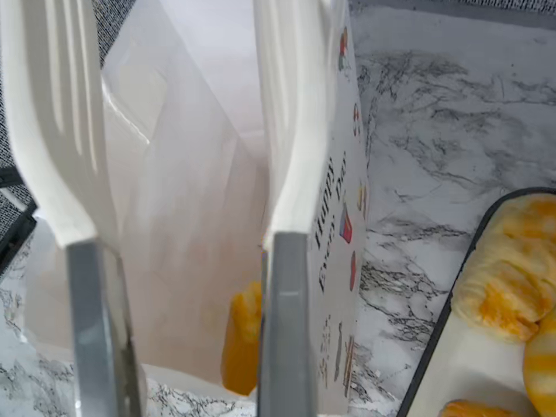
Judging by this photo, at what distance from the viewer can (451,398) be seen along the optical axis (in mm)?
348

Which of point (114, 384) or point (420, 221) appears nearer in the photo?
point (114, 384)

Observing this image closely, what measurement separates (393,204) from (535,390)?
184 mm

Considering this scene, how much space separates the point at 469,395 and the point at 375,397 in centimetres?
7.3

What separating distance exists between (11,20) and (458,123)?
17.76 inches

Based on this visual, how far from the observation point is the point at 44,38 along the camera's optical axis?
68mm

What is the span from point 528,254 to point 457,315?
0.072m

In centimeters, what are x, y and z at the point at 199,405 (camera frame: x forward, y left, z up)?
(38.9, 8.3, -19.2)

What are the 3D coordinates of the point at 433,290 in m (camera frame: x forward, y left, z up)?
(0.390, -0.138, -0.072)

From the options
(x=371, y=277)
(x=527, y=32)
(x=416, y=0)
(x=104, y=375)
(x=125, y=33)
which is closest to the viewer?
(x=104, y=375)

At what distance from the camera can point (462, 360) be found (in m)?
0.358

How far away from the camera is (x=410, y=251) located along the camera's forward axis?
1.339 ft

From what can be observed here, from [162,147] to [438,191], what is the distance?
29.3 centimetres

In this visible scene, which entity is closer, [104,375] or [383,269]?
[104,375]

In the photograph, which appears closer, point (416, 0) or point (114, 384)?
point (114, 384)

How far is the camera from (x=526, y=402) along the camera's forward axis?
33.8 centimetres

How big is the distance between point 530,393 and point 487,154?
8.18 inches

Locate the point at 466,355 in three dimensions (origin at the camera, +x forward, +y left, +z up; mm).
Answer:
(359, -154, -117)

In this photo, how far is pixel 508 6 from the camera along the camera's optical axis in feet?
1.680

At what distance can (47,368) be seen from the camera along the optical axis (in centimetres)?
44.6

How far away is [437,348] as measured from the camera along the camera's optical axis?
1.179 feet

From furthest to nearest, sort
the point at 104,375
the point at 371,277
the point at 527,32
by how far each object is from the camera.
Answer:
the point at 527,32
the point at 371,277
the point at 104,375

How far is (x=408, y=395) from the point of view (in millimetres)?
345
